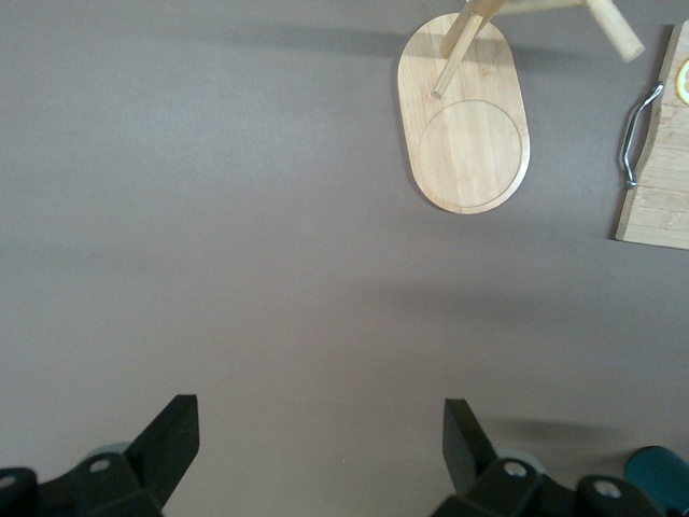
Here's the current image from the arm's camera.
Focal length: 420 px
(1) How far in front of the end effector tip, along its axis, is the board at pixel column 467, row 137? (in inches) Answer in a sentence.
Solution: For the fingertips to be even with the board at pixel column 467, row 137, the arm must advance 13.0 inches.
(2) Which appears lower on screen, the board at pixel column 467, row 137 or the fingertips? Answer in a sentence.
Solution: The fingertips are lower in the picture.
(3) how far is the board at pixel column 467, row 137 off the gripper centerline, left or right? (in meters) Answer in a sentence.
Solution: To be in line with the board at pixel column 467, row 137, the fingertips should slide 0.147 meters to the right.
